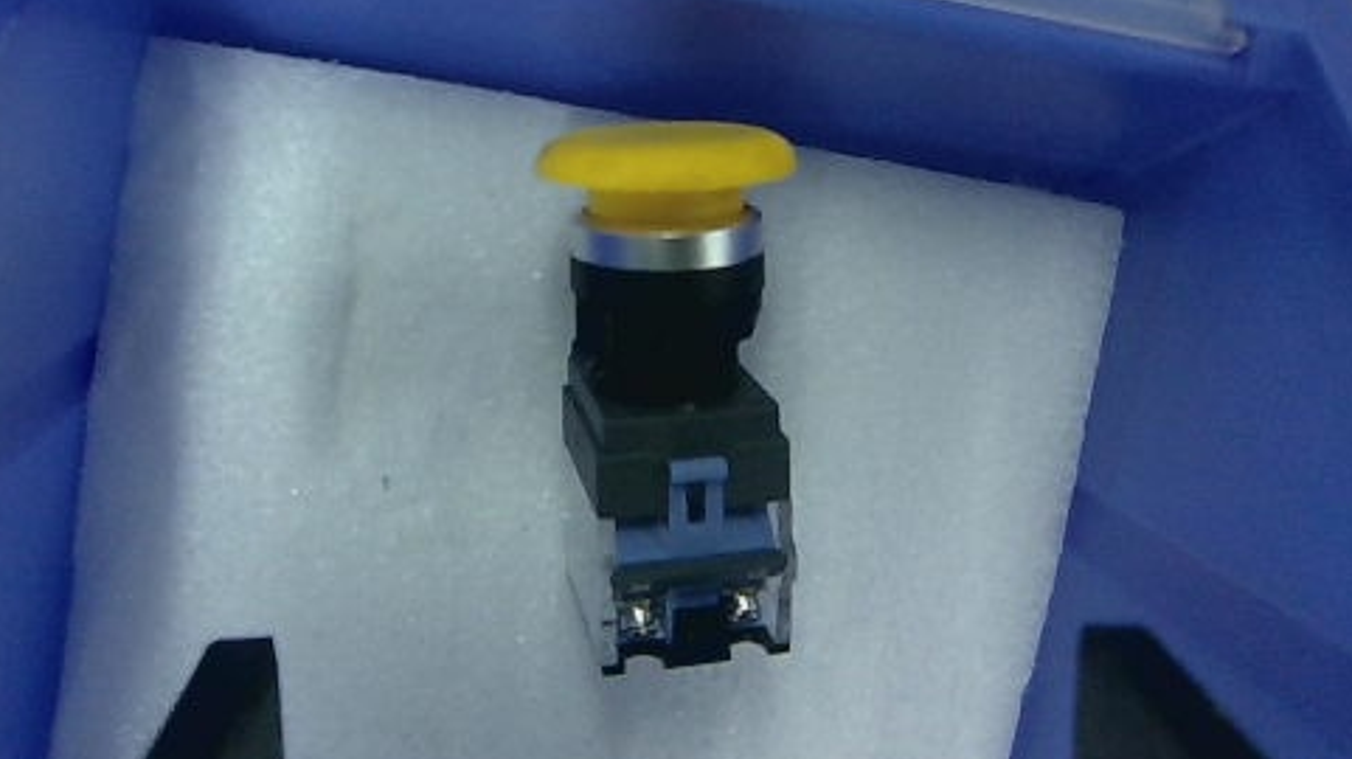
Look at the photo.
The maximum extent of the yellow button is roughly 0.03 m.
